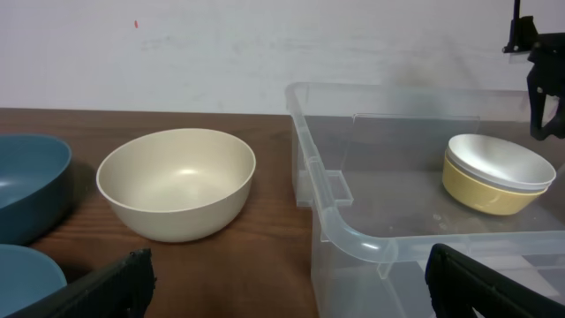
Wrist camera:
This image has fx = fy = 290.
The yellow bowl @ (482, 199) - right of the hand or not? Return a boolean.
true
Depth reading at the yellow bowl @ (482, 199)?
0.337 m
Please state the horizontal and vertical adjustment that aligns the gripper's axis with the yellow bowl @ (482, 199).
0.236 m to the right; 0.118 m down
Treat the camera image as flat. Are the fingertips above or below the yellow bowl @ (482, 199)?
below
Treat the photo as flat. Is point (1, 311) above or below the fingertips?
below
